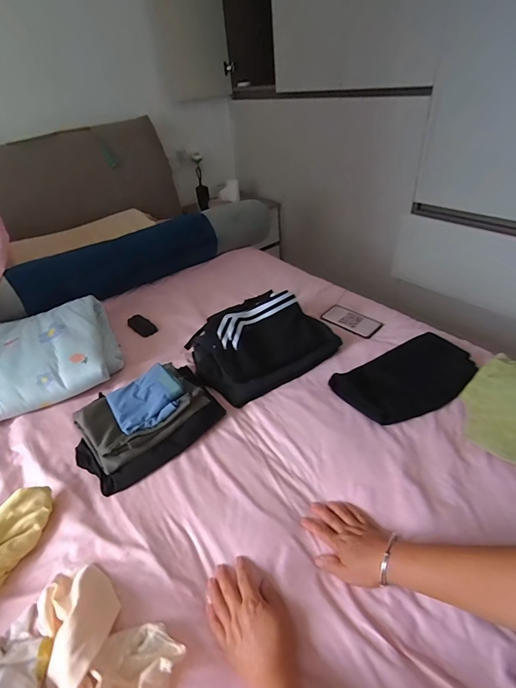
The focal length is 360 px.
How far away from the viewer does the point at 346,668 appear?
1.408ft

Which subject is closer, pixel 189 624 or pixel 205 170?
pixel 189 624

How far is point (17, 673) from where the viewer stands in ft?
1.393

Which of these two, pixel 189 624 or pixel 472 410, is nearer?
pixel 189 624

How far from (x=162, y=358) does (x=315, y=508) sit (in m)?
0.545

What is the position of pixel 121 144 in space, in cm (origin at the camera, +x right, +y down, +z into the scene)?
(-60.9, -89.5, 159.1)

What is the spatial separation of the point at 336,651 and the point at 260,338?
57.3 centimetres

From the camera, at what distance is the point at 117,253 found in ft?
4.179

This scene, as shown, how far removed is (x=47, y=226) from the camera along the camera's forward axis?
1.695 m

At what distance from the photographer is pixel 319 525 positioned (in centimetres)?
58.2

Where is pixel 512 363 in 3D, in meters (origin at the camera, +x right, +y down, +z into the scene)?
(0.489, 0.037, 0.683)

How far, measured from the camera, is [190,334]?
102.4 cm

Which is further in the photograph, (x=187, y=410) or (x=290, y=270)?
(x=290, y=270)

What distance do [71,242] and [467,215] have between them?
1537 millimetres

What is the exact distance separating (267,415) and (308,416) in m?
0.086

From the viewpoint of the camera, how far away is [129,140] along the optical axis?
5.245 ft

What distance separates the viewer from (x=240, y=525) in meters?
0.587

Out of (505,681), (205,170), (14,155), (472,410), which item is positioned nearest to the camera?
(505,681)

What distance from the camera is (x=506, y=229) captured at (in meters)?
1.219

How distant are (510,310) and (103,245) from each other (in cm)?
156.2

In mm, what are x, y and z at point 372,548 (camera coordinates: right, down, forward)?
(164, 292, 509)

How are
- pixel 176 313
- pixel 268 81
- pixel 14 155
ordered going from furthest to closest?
pixel 268 81
pixel 14 155
pixel 176 313

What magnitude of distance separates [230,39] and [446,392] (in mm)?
2178
